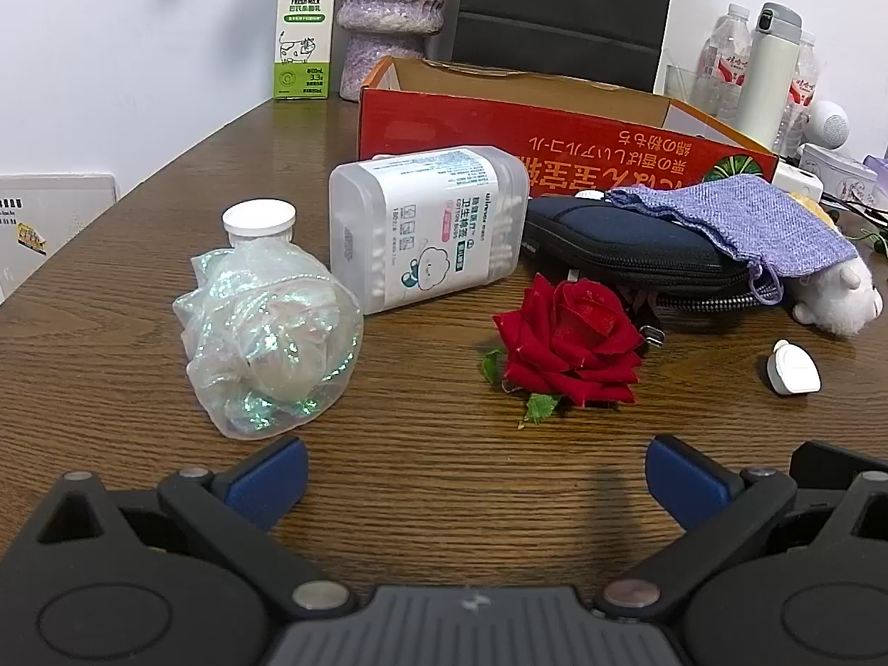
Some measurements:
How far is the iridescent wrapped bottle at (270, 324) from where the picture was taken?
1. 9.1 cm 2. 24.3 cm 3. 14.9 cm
3
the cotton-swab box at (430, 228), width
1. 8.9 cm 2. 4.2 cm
1
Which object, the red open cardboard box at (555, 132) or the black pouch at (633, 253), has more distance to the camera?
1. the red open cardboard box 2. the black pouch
1
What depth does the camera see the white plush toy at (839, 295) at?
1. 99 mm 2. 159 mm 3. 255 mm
3
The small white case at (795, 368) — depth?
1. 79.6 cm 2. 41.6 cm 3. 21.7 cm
3
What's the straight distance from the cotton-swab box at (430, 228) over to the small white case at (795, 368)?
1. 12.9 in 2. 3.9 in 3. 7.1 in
3
